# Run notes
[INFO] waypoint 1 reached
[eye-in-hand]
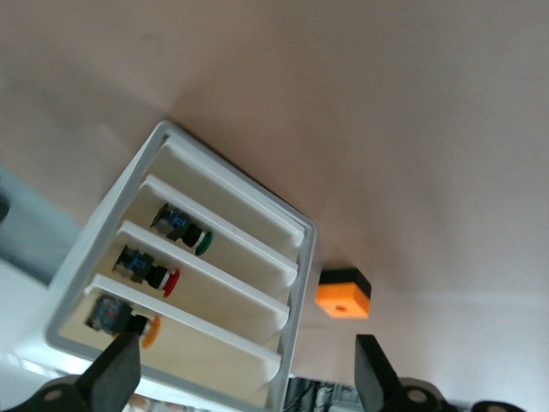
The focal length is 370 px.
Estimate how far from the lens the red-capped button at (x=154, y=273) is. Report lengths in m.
0.46
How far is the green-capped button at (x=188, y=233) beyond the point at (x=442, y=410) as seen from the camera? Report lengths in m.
0.39
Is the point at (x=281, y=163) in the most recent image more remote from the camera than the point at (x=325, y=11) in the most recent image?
Yes.
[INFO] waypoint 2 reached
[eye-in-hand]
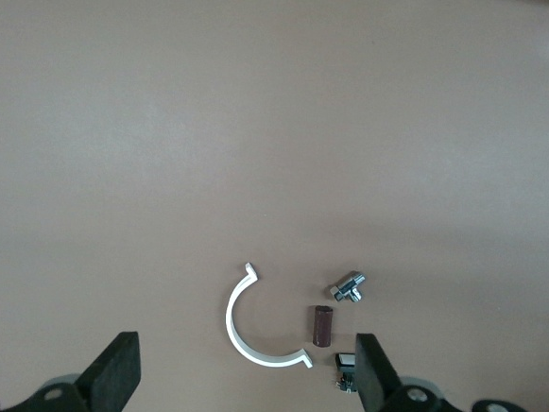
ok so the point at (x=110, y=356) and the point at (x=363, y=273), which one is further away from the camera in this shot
point at (x=363, y=273)
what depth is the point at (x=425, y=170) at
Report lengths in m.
0.60
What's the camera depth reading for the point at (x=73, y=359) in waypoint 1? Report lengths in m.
0.33
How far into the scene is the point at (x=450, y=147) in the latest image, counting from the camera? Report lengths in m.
0.60
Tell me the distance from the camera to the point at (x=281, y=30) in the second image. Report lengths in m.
0.57
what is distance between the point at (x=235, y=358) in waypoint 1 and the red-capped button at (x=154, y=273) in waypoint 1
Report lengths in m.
0.15
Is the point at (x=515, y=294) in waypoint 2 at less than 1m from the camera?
Yes.
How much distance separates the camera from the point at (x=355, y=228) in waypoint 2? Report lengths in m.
0.60
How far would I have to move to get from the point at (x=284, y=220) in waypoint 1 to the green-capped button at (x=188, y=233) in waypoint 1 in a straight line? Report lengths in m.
0.15
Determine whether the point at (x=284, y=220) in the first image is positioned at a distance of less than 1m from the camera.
Yes.
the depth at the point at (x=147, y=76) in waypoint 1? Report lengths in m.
0.43
